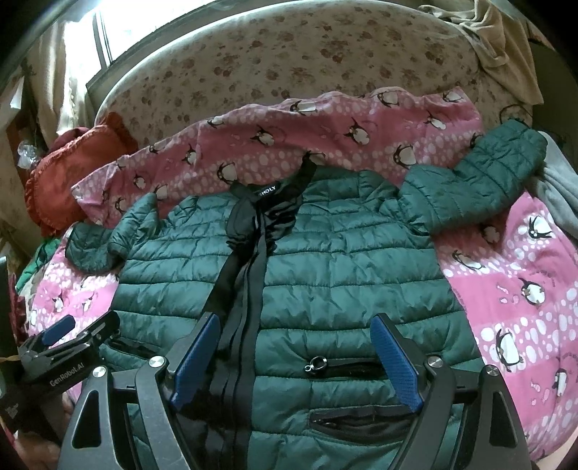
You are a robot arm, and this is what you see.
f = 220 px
Ranking pixel (414,303) and pixel (218,207) by depth, the farther comes out as pixel (218,207).
Pixel (381,146) and pixel (400,265) differ in depth, and the closer of them is pixel (400,265).
Taking depth into account, pixel (425,257) and pixel (381,146) are two hundred sixty-nine millimetres apart.
Pixel (157,110) appears at a camera distance of four hundred thirty-four millimetres.
Relative to the camera, pixel (341,391) sits at a depth of one hundred forty-four millimetres.
From where the picture was taken, pixel (425,257) is about two hundred sixteen millimetres away.
